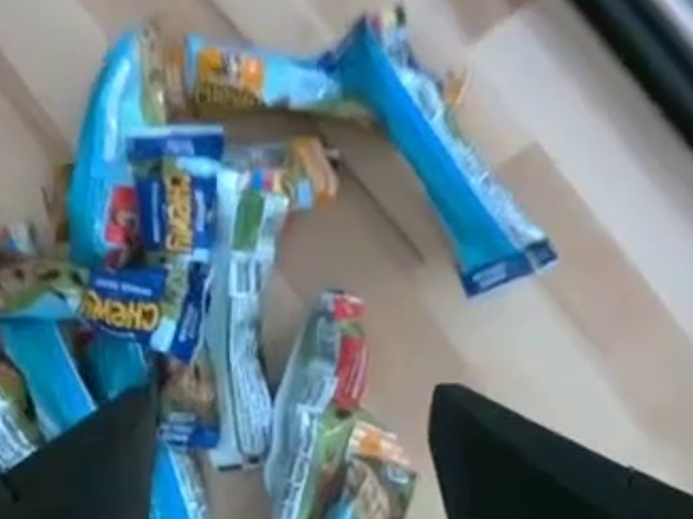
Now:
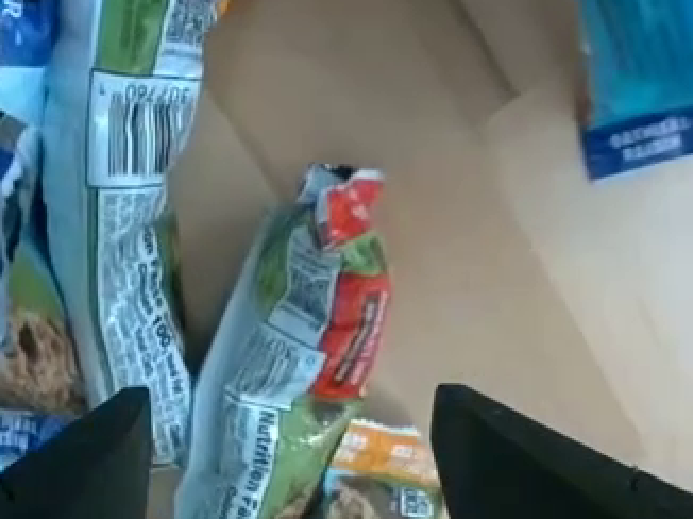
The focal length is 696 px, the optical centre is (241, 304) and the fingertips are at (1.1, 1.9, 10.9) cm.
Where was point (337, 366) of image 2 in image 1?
[345, 385]
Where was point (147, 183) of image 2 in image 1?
[251, 298]
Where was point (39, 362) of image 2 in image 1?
[201, 385]
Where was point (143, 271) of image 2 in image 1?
[248, 342]
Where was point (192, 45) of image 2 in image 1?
[270, 239]
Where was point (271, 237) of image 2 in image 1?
[308, 326]
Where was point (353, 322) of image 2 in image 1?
[350, 360]
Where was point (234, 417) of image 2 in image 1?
[294, 417]
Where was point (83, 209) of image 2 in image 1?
[225, 306]
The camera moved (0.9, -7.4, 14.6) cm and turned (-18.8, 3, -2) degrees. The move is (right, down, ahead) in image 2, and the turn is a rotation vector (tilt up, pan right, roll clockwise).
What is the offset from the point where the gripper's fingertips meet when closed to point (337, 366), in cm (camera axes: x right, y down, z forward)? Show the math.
Same point in image 1: (345, 385)
Lens distortion: small
Corrected for the turn = (345, 385) rotated by (18.8, -3, 2) degrees = (310, 157)
Shift in y = 157 - 366 = -209 px
Pixels from centre = 157 - 304 = -147 px
Depth = (focal length * move down - pixels from centre * move ahead) / shift = (696 * (-7.4) - (-147) * 14.6) / (-209) = (-5150.4 - (-2146.2)) / (-209) = -3004.2 / (-209) = 14.4 cm
Right of the camera = (x - centre x) * depth / focal length = (337 - 241) * 14.4 / 696 = 2.0 cm
Down from the camera = (y - centre y) * depth / focal length = (366 - 304) * 14.4 / 696 = 1.3 cm
Offset = (right, down, depth) - fingertips = (2.0, 1.3, 14.4) - (1.1, 1.9, 10.9) = (0.9, -0.6, 3.5) cm
Between the fingers? no
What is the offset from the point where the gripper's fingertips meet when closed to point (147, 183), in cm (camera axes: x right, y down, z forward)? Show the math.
Same point in image 1: (251, 298)
Lens distortion: small
Corrected for the turn = (251, 298) rotated by (18.8, -3, 2) degrees = (218, 60)
Shift in y = 60 - 183 = -123 px
Pixels from centre = 60 - 304 = -244 px
Depth = (focal length * move down - pixels from centre * move ahead) / shift = (696 * (-7.4) - (-244) * 14.6) / (-123) = (-5150.4 - (-3562.4)) / (-123) = -1588 / (-123) = 12.9 cm
Right of the camera = (x - centre x) * depth / focal length = (147 - 241) * 12.9 / 696 = -1.7 cm
Down from the camera = (y - centre y) * depth / focal length = (183 - 304) * 12.9 / 696 = -2.2 cm
Offset = (right, down, depth) - fingertips = (-1.7, -2.2, 12.9) - (1.1, 1.9, 10.9) = (-2.8, -4.1, 2.0) cm
Between the fingers? no
